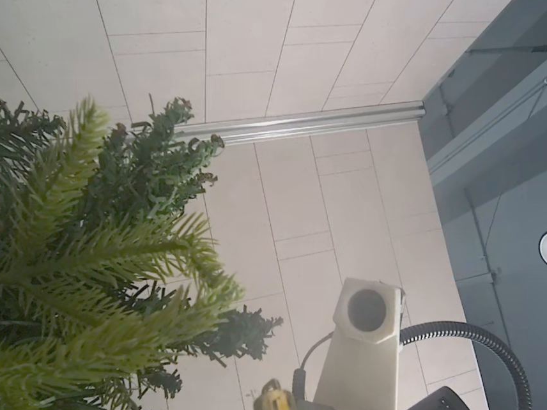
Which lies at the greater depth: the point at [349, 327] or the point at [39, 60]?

point at [39, 60]

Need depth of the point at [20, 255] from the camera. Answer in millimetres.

176

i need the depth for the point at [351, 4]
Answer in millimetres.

666

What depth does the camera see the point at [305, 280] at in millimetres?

858

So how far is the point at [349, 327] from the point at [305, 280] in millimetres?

596

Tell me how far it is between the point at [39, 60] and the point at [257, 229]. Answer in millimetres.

433

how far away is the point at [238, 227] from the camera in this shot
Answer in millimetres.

858

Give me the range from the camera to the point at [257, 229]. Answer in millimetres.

865

